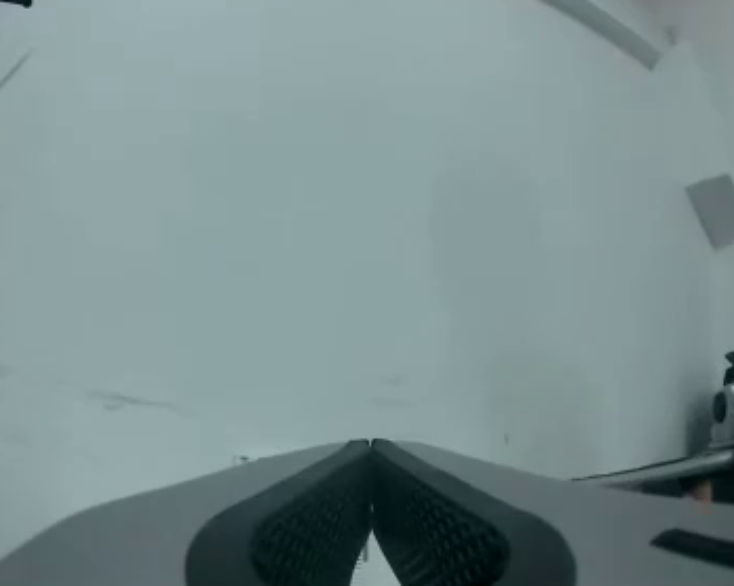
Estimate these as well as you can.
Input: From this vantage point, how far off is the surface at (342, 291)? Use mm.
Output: 437 millimetres
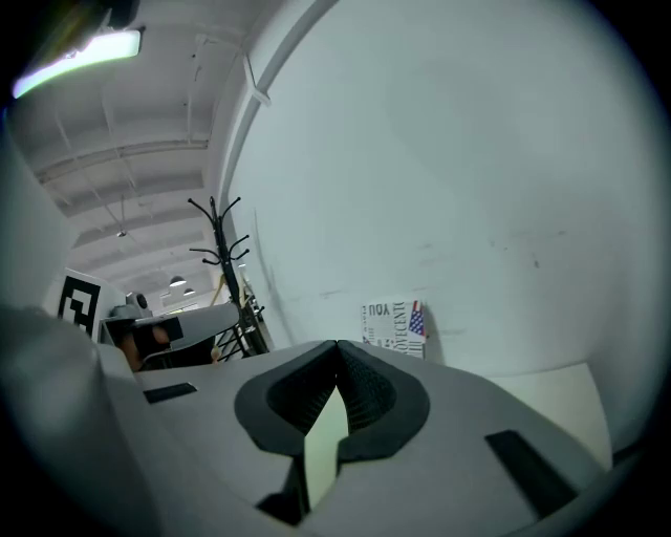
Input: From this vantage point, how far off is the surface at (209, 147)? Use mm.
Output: 1673 millimetres
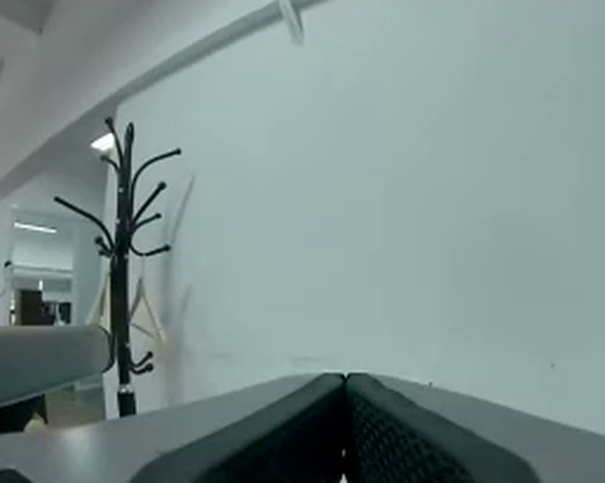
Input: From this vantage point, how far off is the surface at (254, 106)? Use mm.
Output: 1091 millimetres
